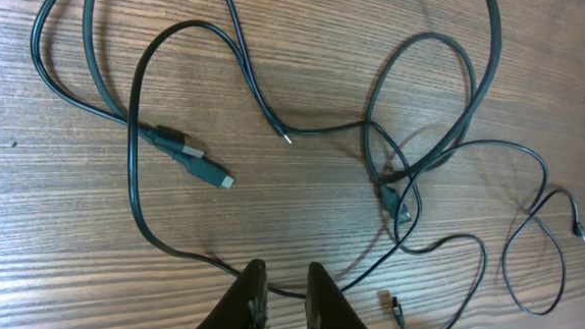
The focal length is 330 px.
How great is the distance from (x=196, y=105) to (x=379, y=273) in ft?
0.711

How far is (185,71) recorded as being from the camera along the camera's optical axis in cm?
18.8

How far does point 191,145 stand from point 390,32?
16.2 centimetres

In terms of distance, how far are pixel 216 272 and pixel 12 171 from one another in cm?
13.2

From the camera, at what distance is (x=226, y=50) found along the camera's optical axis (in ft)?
0.639

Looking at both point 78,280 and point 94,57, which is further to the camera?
point 78,280

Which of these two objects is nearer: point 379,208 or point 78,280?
point 78,280

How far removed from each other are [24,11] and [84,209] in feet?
0.338

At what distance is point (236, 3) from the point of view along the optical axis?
190mm

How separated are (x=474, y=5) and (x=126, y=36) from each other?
25.9cm

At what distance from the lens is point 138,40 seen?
0.175m

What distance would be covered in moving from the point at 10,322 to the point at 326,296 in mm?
210

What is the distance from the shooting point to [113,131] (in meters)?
0.181

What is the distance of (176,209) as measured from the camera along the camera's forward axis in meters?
0.207

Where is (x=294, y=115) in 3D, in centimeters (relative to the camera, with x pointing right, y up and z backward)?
(0.1, 3.3, -22.4)

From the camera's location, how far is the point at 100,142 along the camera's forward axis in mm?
180

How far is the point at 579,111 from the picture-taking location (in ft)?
1.199

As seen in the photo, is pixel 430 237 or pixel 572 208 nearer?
pixel 430 237

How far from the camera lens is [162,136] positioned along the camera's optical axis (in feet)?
0.617

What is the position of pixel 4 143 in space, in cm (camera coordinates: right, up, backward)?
(-14.4, 1.1, -16.2)

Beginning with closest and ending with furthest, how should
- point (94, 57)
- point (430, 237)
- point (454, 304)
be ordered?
point (94, 57) → point (430, 237) → point (454, 304)

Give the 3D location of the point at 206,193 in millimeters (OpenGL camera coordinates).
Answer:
(-55, -18, -212)

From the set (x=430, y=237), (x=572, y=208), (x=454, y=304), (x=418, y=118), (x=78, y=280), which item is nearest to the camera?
(x=78, y=280)
